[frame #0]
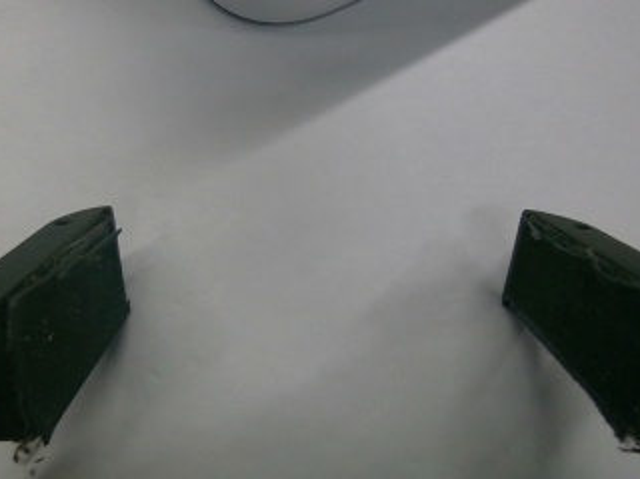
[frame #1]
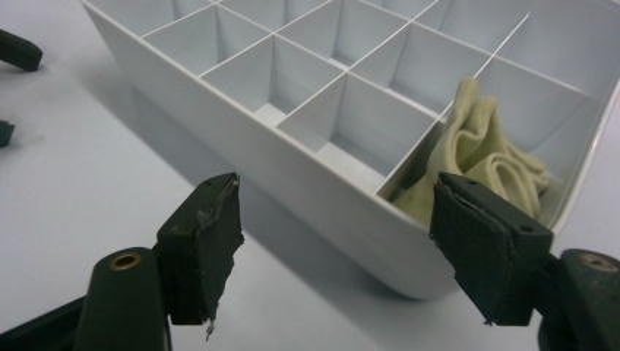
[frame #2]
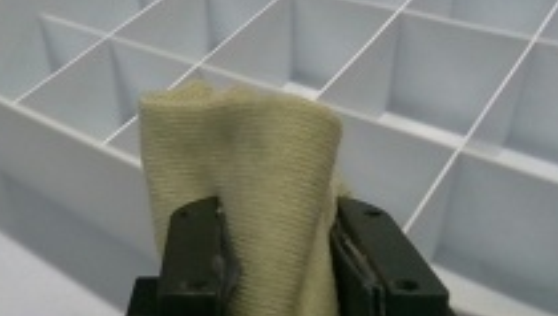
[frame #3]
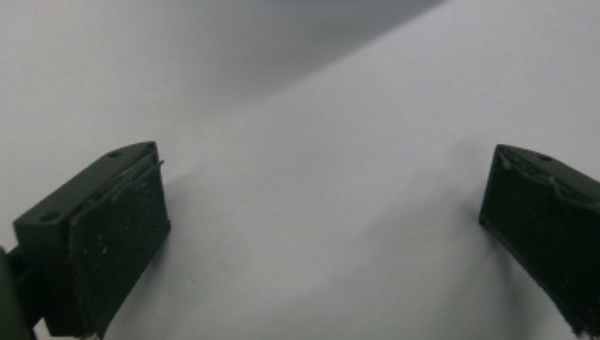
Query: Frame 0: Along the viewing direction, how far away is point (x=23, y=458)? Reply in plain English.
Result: About 7.2 cm.
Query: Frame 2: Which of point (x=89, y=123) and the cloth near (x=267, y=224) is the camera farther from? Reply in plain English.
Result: Point (x=89, y=123) is further.
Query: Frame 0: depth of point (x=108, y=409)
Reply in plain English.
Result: Maybe 8.3 cm.
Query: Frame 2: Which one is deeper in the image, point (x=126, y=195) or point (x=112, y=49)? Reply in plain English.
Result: Point (x=112, y=49) sits farther back.
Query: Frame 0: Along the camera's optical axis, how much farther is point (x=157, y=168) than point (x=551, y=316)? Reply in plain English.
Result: The gap is 3.1 cm.
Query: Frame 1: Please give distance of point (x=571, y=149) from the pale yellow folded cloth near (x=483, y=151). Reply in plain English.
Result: Straight line: 6.4 cm.
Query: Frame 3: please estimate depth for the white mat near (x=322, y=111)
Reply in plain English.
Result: Looks like 11.1 cm.
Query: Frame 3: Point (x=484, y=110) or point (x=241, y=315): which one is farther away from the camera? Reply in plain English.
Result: Point (x=484, y=110) is farther.
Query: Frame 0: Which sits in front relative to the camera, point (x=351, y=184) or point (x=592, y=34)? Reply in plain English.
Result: Should be point (x=351, y=184).
